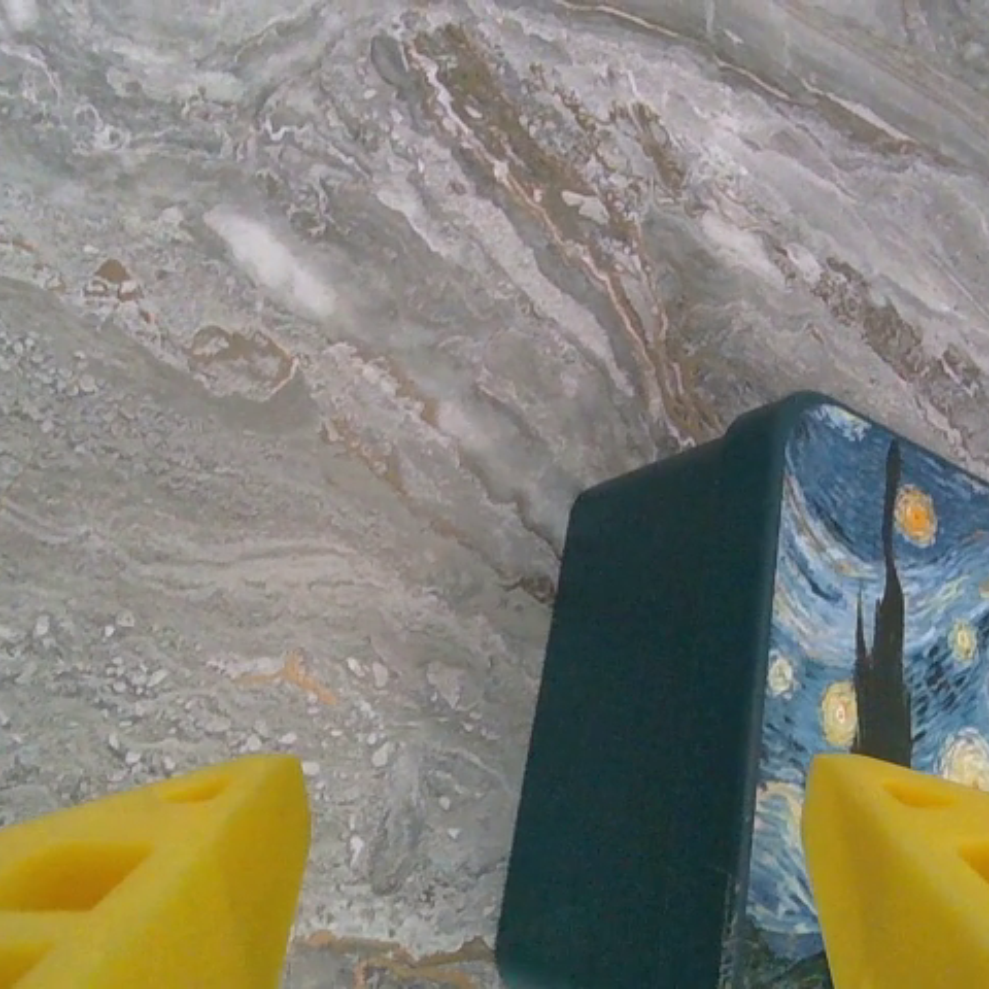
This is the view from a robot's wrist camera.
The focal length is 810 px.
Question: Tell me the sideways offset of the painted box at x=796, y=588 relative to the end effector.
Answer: It's 4.2 centimetres right.

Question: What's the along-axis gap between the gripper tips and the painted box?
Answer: Estimated 5.3 centimetres.

